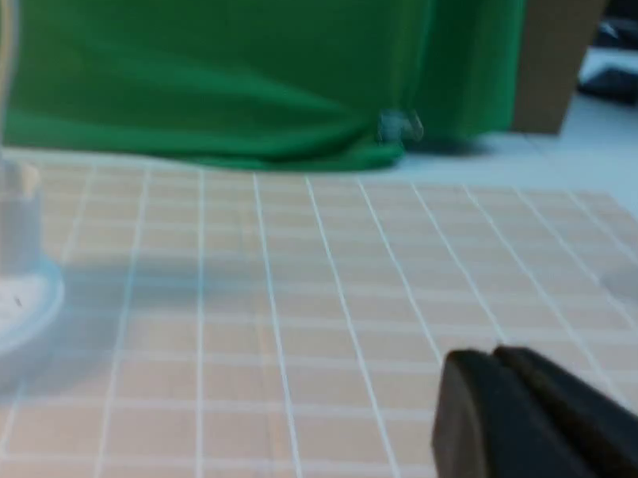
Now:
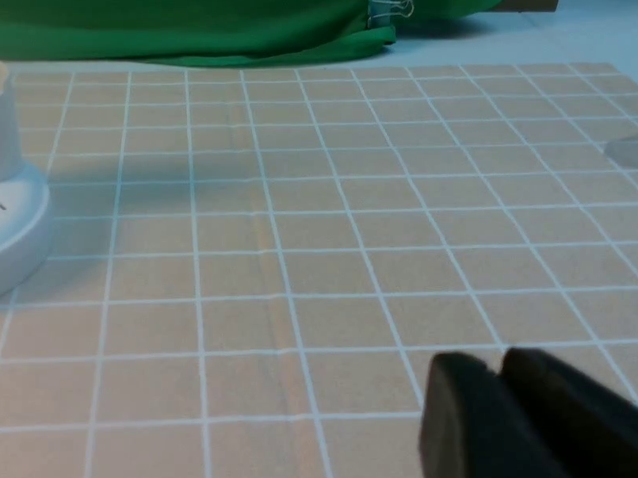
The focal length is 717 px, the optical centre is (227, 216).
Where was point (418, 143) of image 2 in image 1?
[420, 260]
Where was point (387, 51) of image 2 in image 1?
[394, 165]
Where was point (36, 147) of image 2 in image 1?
[52, 238]
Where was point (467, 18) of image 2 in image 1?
[473, 138]
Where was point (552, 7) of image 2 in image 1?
[555, 132]
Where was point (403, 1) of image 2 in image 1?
[413, 123]
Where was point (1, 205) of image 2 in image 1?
[18, 301]
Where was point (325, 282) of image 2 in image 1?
[324, 397]
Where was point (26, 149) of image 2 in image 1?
[43, 239]
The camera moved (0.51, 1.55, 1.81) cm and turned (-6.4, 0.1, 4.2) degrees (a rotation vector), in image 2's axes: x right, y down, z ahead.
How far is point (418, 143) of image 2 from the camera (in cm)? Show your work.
In image 1: (420, 260)
Lens distortion: small
Without the rotation = (420, 260) rotated by (6.4, -0.1, -4.2) degrees = (419, 166)
Parallax in y = 166 - 143 = 23 px
Pixels from centre = 166 - 216 = -50 px
Depth = (focal length * move down - pixels from centre * move ahead) / parallax = (717 * 1.55 - (-50) * 1.81) / 23 = (1111.35 - (-90.5)) / 23 = 1201.85 / 23 = 52.3 cm
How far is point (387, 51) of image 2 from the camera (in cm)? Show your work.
In image 1: (394, 165)
Lens distortion: small
Without the rotation = (394, 165) rotated by (6.4, -0.1, -4.2) degrees = (388, 71)
Parallax in y = 71 - 51 = 20 px
Pixels from centre = 71 - 216 = -145 px
Depth = (focal length * move down - pixels from centre * move ahead) / parallax = (717 * 1.55 - (-145) * 1.81) / 20 = (1111.35 - (-262.45)) / 20 = 1373.8 / 20 = 68.7 cm
